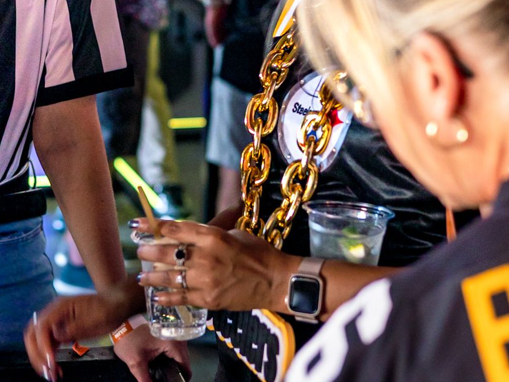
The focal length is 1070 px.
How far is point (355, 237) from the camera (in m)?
1.332
